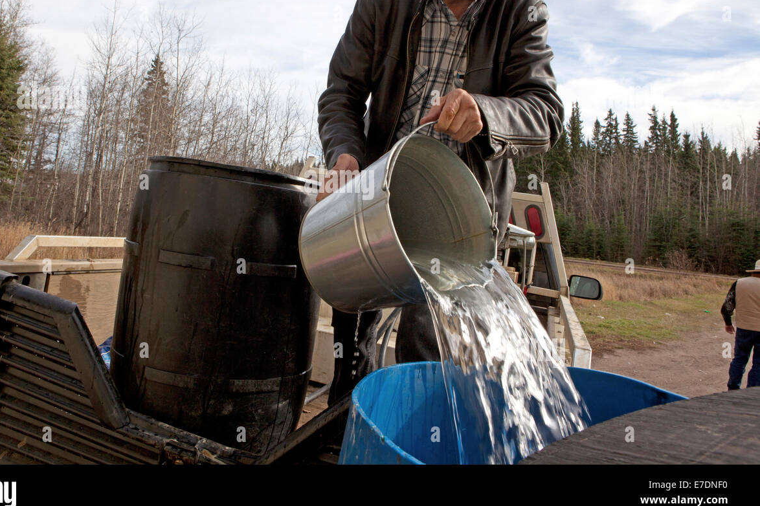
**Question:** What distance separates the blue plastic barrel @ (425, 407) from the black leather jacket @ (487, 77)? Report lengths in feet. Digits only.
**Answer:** 3

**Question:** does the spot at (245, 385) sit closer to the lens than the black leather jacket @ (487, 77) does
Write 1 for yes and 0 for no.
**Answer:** 1

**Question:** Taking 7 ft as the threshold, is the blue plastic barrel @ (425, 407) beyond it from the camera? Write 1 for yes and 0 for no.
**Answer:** 0

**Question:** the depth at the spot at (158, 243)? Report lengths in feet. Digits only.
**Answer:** 5

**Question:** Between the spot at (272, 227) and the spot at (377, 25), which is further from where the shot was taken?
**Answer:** spot at (377, 25)

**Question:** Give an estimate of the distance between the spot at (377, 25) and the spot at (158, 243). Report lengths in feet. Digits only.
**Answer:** 3

